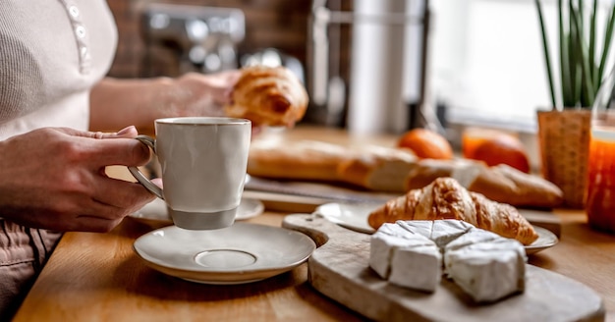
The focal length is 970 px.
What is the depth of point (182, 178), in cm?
75.6
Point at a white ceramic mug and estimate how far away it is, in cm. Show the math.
Pixel: (199, 168)
Edge pixels: (199, 117), (200, 229)
Size in pixels = √((200 − 199)² + (229 − 117)²) = 112 px
Physical size ≈ 8.7 cm
Depth = focal length × physical size ÷ size in pixels = 970 × 8.7 ÷ 112 = 75.3 cm
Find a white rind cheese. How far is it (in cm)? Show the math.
Pixel: (448, 250)
Edge pixels: (371, 246), (523, 270)
Size in pixels = √((523 − 371)² + (270 − 246)²) = 154 px
Physical size ≈ 11.2 cm
Depth = focal length × physical size ÷ size in pixels = 970 × 11.2 ÷ 154 = 70.5 cm
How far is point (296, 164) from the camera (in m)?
1.226
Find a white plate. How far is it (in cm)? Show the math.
Pixel: (363, 210)
Edge pixels: (314, 212), (556, 241)
Size in pixels = √((556 − 314)² + (241 − 212)²) = 244 px
Physical size ≈ 24.2 cm
Depth = focal length × physical size ÷ size in pixels = 970 × 24.2 ÷ 244 = 96.2 cm
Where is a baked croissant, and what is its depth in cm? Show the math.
Pixel: (456, 208)
Edge pixels: (371, 212), (531, 224)
Size in pixels = √((531 − 371)² + (224 − 212)²) = 160 px
Physical size ≈ 14.0 cm
Depth = focal length × physical size ÷ size in pixels = 970 × 14.0 ÷ 160 = 84.9 cm
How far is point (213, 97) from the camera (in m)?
1.163
